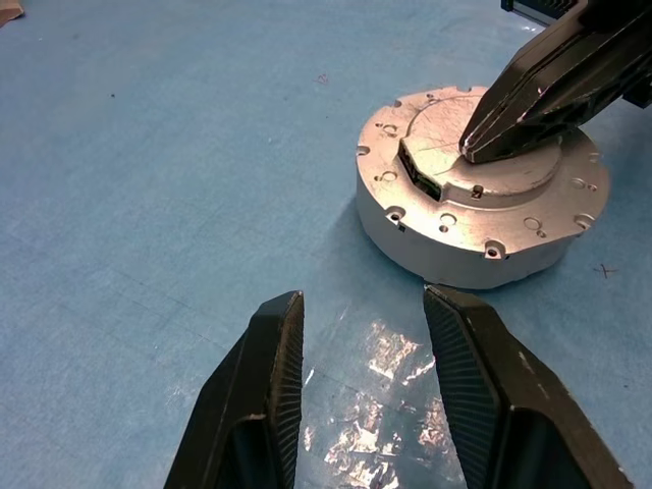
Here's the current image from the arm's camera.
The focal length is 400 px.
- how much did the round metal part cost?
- i can't tell what it cost from a photo.
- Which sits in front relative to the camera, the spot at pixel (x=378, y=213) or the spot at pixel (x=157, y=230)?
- the spot at pixel (x=378, y=213)
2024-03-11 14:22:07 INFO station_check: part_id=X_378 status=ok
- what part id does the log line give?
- the part id in the log is X_378.
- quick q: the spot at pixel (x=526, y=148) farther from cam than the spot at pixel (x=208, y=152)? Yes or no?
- no
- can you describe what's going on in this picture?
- a round silver metal part sits on a blue surface, with a black gripper finger or tool touching its top from the upper right. two black ridged gripper fingers reach in from the bottom edge. there's a shiny reflective patch on the surface between them.
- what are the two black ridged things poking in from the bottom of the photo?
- they're the fingers of the gripper the camera is mounted on.
